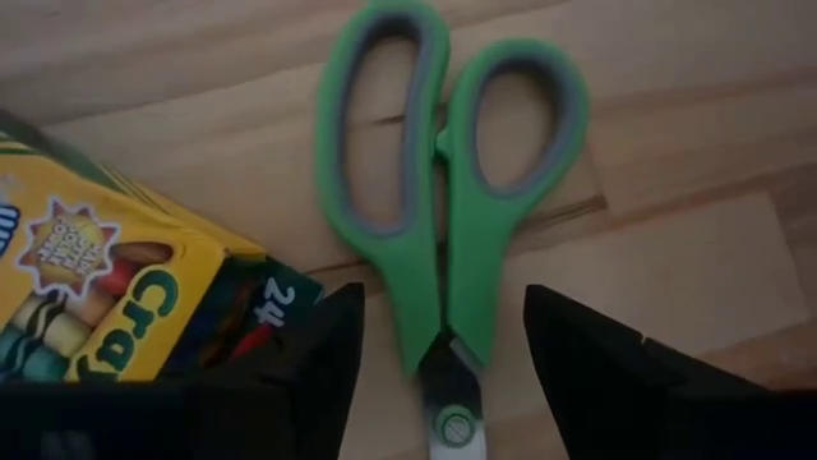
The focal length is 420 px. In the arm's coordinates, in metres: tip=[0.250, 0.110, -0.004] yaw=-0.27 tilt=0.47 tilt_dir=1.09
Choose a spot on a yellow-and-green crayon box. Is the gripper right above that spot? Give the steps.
Yellow-and-green crayon box: at (115, 294)
Where the gripper would land: (449, 306)
Error right in the image ≈ -0.075 m
Error up in the image ≈ 0.004 m
Image right, in the arm's axes = (cos(yaw), sin(yaw)) = (cos(-0.27), sin(-0.27)) = (0.964, -0.267)
Image up, in the arm's axes = (-sin(yaw), cos(yaw)) = (0.267, 0.964)
Move = error right × image right + error up × image up = -0.075 × (0.964, -0.267) + 0.004 × (0.267, 0.964) = (-0.071, 0.024) m
Target = tip + move = (0.250, 0.110) + (-0.071, 0.024) = (0.179, 0.134) m
Distance to move = √((-0.071)² + 0.024²) = 0.075 m
Lined up (within 0.02 m)? 0.075 ≥ 0.02, so no
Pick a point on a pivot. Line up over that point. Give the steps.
Pivot: at (447, 422)
Where the gripper would land: (449, 306)
Error right in the image ≈ -0.001 m
Error up in the image ≈ -0.030 m
Image right, in the arm's axes = (cos(yaw), sin(yaw)) = (cos(-0.27), sin(-0.27)) = (0.964, -0.267)
Image up, in the arm's axes = (-sin(yaw), cos(yaw)) = (0.267, 0.964)
Move = error right × image right + error up × image up = -0.001 × (0.964, -0.267) + (-0.030) × (0.267, 0.964) = (-0.009, -0.029) m
Target = tip + move = (0.250, 0.110) + (-0.009, -0.029) = (0.241, 0.081) m
Distance to move = √((-0.009)² + (-0.029)²) = 0.030 m
Lined up before moving (within 0.02 m)? 0.030 ≥ 0.02, so no
